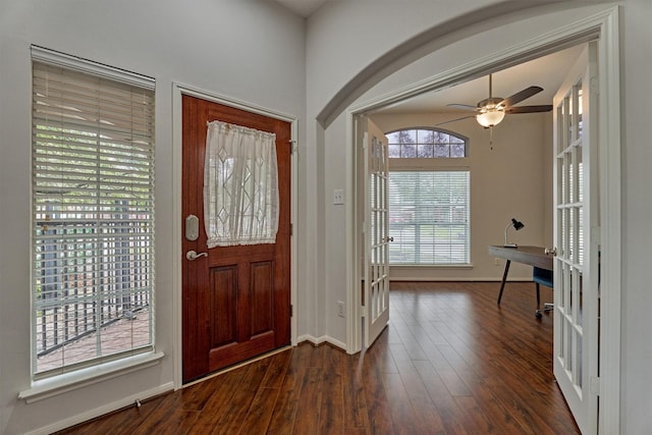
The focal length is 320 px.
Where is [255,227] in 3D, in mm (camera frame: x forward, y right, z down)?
(2535, -561, 81)

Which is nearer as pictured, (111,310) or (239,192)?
(111,310)

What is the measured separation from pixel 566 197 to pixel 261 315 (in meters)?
2.30

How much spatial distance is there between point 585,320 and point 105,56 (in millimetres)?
2954

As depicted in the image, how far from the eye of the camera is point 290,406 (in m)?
1.91

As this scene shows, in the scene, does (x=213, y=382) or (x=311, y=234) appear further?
(x=311, y=234)

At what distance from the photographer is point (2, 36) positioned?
1536 millimetres

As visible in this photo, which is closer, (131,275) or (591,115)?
(591,115)

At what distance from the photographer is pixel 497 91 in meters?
4.80

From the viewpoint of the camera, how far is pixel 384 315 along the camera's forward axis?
3.27 metres

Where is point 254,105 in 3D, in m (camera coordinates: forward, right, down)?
(2.53, -0.57, -0.89)

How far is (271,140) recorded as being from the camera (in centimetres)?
264

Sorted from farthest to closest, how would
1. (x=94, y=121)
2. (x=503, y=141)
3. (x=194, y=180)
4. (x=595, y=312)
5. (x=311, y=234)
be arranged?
(x=503, y=141), (x=311, y=234), (x=194, y=180), (x=94, y=121), (x=595, y=312)

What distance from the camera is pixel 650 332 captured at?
4.43 feet

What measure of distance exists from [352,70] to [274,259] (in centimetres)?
164

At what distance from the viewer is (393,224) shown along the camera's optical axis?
586 centimetres

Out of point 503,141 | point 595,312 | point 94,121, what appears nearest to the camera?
point 595,312

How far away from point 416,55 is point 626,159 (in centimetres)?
138

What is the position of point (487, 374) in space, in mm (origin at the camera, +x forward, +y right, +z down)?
(2301, 1161, 1128)

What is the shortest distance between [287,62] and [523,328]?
345 cm

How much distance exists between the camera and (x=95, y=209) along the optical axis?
183 cm

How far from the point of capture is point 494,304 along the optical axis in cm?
423

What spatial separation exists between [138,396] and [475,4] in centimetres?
302
